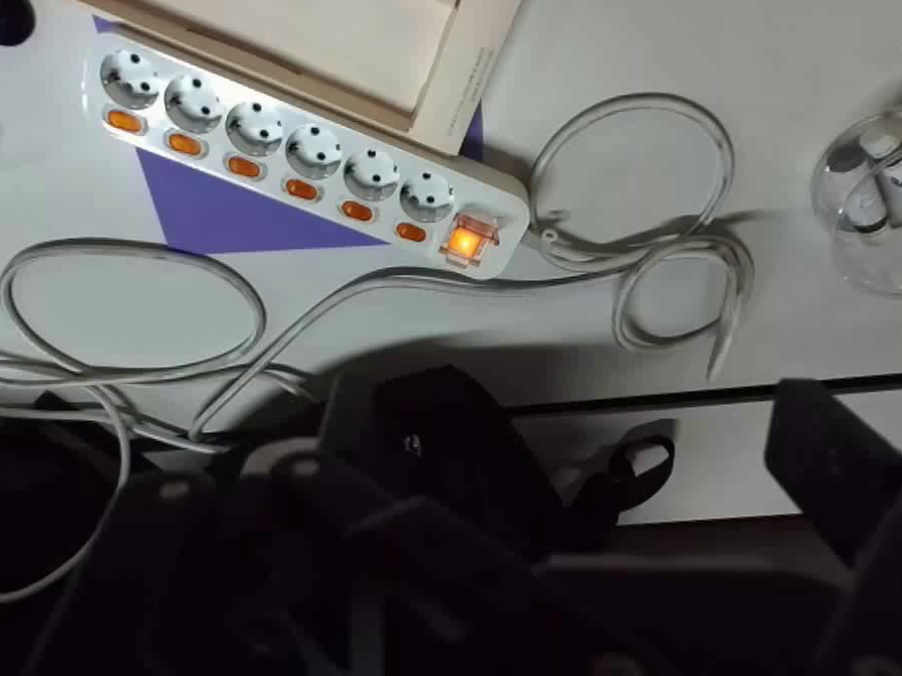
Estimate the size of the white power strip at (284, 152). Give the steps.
Real size ≈ 31.5 cm
Edge pixels: (84, 77), (520, 240)
Size in pixels = √((520 - 84)² + (240 - 77)²) = 465 px
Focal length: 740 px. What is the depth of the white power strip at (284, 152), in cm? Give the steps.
Distance from the camera = focal length × real size / size in pixels = 740 × 31.5 / 465 = 50.1 cm
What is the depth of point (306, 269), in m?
0.605
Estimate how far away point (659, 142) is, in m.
0.533
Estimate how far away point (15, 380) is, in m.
0.669
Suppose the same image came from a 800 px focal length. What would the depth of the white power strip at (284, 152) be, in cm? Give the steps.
Distance from the camera = focal length × real size / size in pixels = 800 × 31.5 / 465 = 54.2 cm
